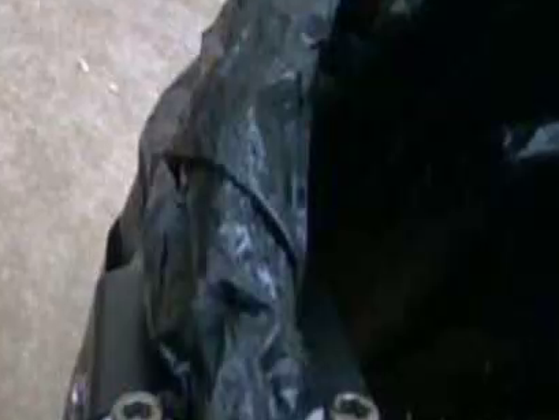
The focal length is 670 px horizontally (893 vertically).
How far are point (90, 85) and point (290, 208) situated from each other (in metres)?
0.523

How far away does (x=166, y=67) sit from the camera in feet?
2.213

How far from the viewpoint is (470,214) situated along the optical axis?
0.229m

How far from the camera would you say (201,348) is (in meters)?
0.098

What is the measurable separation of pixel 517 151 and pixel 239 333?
0.149 metres

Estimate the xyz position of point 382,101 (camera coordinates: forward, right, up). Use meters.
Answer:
(0.193, 0.027, 0.022)

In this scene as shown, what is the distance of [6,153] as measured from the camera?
1.646ft

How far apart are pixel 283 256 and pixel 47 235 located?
41.7 cm

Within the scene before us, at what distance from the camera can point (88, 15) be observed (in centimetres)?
64.6

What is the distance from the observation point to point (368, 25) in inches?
6.50

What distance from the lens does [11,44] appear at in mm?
565

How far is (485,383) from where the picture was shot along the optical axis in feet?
0.822

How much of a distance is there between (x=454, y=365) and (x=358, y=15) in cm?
12.2

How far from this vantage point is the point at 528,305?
245 mm

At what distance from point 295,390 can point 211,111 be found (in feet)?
0.128

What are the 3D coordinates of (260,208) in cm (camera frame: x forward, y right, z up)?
(11.0, -0.3, 0.0)

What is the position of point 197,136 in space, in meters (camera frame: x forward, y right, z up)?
(0.115, -0.014, 0.009)
